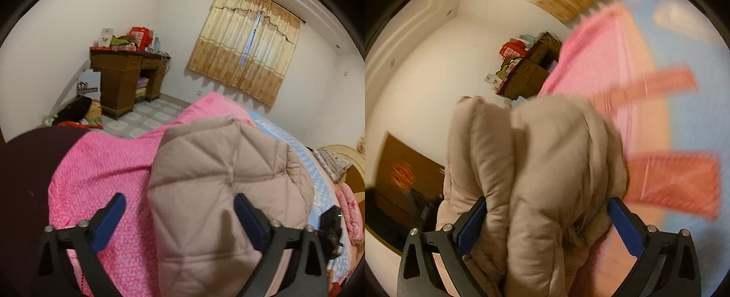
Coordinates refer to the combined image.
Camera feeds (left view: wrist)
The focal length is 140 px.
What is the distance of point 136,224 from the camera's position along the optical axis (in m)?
0.16

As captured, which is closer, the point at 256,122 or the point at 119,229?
the point at 119,229

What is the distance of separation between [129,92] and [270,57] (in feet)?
6.58

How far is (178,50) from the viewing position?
1708 millimetres

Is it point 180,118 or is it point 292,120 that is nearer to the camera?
point 180,118

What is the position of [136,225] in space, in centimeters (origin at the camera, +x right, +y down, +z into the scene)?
(-5.4, 9.3, 16.2)

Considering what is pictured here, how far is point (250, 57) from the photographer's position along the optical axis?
142.3cm

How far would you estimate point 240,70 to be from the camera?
158.3cm

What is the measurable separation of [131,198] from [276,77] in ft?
7.57

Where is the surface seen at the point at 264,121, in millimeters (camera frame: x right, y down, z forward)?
(757, -294, 1033)

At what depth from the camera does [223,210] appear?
11.6 cm

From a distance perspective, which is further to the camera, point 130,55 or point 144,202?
point 130,55

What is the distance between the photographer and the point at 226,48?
1.47 metres

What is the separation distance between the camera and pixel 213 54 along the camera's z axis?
1.58 m

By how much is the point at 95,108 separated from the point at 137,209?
1353 mm

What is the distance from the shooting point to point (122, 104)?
135.6cm

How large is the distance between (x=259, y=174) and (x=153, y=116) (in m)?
1.67
